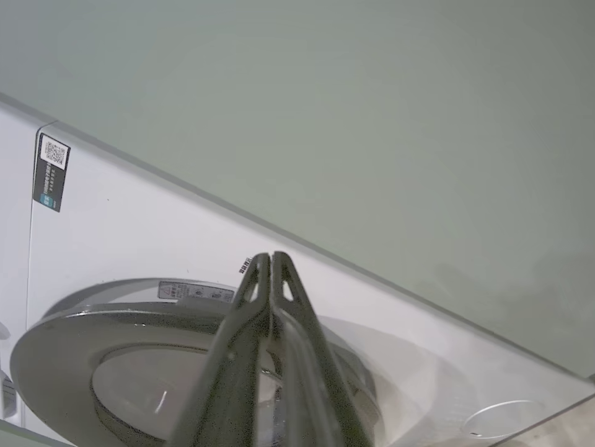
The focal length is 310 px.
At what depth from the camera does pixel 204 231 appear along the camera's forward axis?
0.789 ft

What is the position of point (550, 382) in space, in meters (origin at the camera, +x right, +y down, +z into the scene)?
(0.309, 0.194, 0.379)

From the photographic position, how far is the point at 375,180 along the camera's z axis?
0.731ft

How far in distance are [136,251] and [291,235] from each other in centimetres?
13.5

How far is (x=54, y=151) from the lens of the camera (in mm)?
198

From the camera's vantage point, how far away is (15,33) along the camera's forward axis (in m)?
0.157

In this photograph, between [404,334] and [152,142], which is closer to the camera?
[152,142]

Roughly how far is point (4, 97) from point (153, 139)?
0.329 feet

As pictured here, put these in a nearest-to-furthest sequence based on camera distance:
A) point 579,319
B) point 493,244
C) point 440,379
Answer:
point 493,244 < point 579,319 < point 440,379

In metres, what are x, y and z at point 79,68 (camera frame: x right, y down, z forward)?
(-0.134, -0.095, 0.171)

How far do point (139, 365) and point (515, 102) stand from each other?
1.443 feet

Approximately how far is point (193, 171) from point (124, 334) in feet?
0.584

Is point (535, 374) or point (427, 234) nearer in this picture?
point (427, 234)

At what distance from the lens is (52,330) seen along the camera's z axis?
0.891 feet

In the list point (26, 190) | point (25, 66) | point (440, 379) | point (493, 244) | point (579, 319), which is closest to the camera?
point (25, 66)

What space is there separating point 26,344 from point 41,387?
10.0 centimetres

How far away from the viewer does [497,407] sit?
0.404 metres

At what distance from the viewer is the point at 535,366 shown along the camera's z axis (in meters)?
0.358

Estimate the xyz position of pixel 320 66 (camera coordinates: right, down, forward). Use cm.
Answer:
(1.3, -9.3, 18.1)

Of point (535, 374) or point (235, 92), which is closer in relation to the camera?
point (235, 92)

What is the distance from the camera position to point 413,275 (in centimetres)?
27.3

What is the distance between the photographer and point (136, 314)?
250 millimetres

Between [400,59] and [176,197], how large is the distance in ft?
0.576
